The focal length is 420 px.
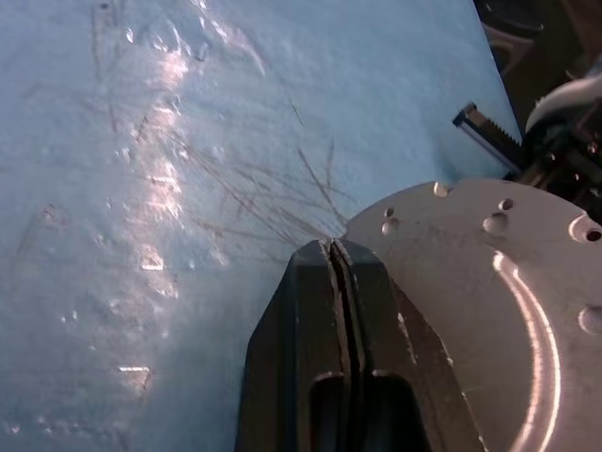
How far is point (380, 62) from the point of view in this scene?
0.826 ft

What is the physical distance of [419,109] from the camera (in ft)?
0.823

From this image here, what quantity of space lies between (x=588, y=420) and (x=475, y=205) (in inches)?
1.97

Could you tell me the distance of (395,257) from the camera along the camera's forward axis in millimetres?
107

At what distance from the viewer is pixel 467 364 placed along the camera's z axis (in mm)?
84

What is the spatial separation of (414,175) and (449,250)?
135mm

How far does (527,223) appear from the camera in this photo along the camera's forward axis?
0.095 m

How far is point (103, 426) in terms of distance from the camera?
126 mm

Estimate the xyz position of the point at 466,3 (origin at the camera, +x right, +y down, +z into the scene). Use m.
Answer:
(0.138, -0.187, 0.343)

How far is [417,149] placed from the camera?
0.236 m

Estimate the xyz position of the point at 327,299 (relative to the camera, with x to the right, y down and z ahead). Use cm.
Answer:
(0.4, 1.3, 7.3)

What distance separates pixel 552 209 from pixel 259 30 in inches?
7.00

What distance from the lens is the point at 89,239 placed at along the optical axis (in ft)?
0.473

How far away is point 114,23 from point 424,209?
0.161m

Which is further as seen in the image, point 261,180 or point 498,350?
point 261,180

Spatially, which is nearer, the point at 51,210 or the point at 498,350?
the point at 498,350

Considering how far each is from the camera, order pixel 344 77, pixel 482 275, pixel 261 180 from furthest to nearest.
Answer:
pixel 344 77 > pixel 261 180 > pixel 482 275

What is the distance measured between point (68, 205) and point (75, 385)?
6.1cm

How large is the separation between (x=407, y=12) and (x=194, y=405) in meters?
0.280

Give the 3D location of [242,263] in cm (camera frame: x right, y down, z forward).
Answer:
(-2.3, 1.5, 16.6)

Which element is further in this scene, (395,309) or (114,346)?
(114,346)

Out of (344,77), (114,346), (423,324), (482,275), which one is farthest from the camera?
(344,77)

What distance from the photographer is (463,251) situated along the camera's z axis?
0.096 metres
